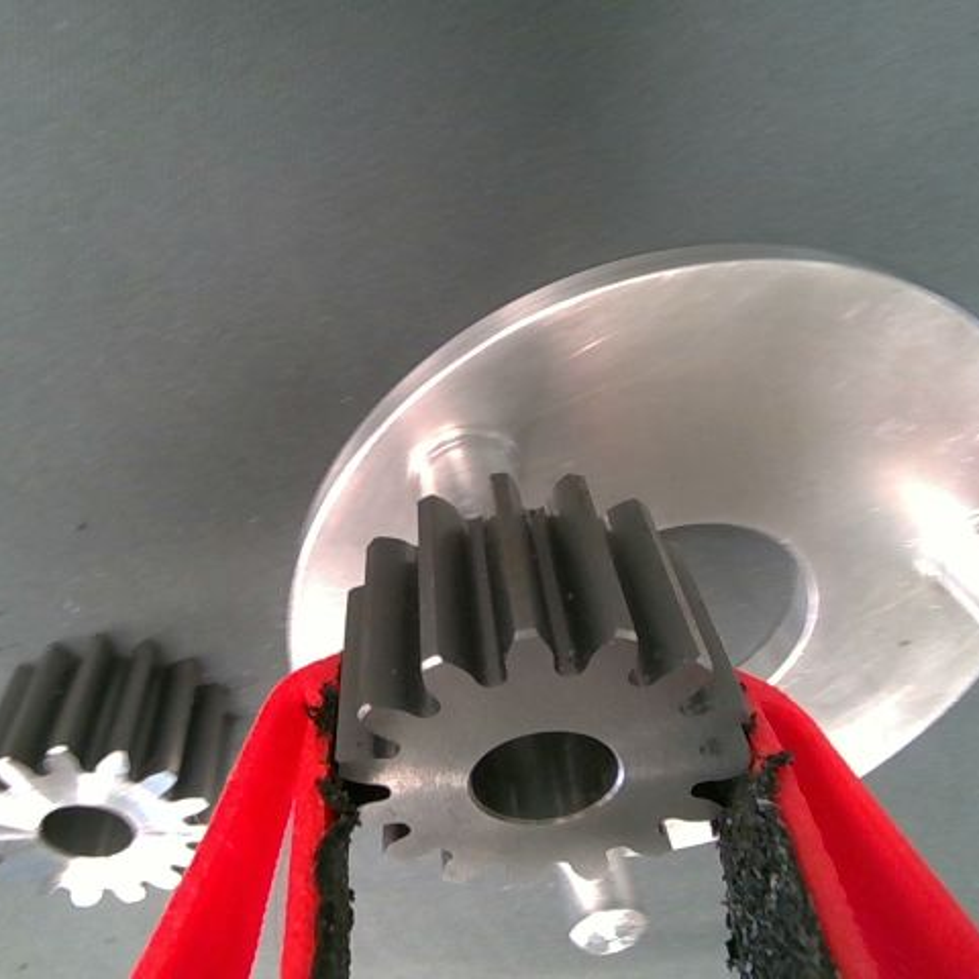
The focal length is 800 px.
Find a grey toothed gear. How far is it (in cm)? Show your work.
Pixel: (541, 704)
Opposite edges: (343, 677), (735, 677)
Size in the image = 735 − 343 = 392 px
Actual size ≈ 3.8 cm
Distance from the camera = focal length × actual size ÷ size in the image = 800 × 3.8 ÷ 392 = 7.8 cm
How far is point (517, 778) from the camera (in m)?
0.086
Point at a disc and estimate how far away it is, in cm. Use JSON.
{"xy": [776, 396], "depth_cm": 11.3}
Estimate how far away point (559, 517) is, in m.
0.086
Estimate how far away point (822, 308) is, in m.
0.106
